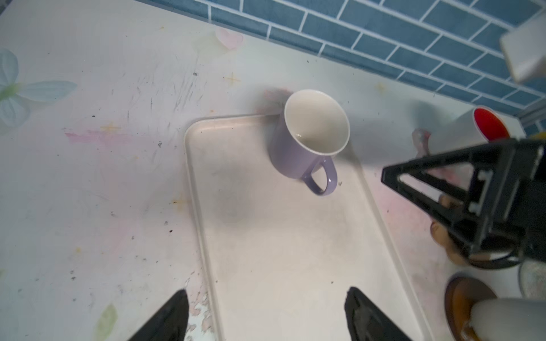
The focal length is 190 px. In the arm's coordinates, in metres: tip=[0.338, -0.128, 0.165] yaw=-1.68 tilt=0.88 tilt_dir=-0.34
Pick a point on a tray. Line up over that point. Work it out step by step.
Tray: at (291, 245)
Spot straight below the gripper: (233, 273)
Gap right in the image ≈ 0.075 m
Gap up in the image ≈ 0.031 m
Image right, in the arm's axes = (cos(yaw), sin(yaw)) = (cos(-1.68), sin(-1.68)) = (-0.109, -0.994)
Image up, in the arm's axes = (-sin(yaw), cos(yaw)) = (0.994, -0.109)
Move = gap right × image right + gap up × image up = 0.075 × (-0.109, -0.994) + 0.031 × (0.994, -0.109) = (0.023, -0.078) m
Goal = tip + move = (0.338, -0.128) + (0.023, -0.078) = (0.361, -0.206) m
Length of the move = √(0.023² + (-0.078)²) = 0.081 m
Lined up already (within 0.02 m)? 0.081 ≥ 0.02, so no
